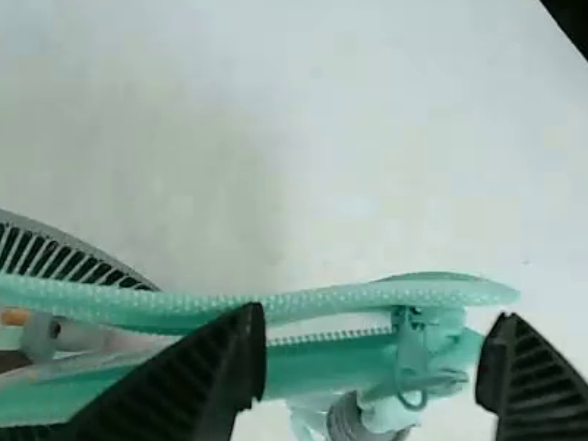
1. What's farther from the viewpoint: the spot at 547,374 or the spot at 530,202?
the spot at 530,202
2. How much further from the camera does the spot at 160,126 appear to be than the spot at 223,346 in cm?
roughly 25.2 centimeters
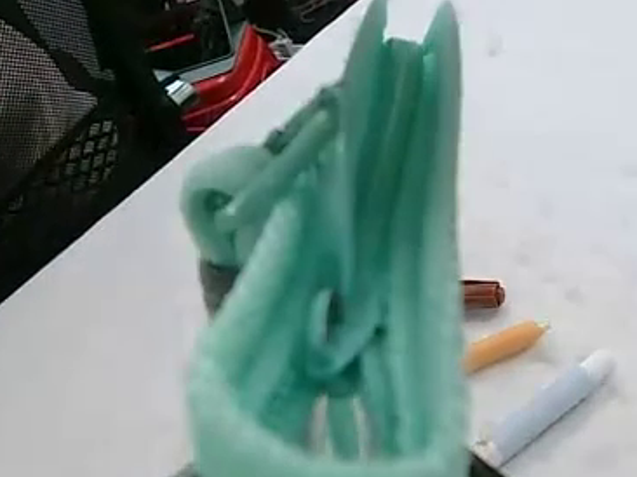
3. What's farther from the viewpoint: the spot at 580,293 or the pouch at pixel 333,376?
the spot at 580,293
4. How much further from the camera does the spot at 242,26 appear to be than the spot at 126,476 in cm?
roughly 129.8 centimeters
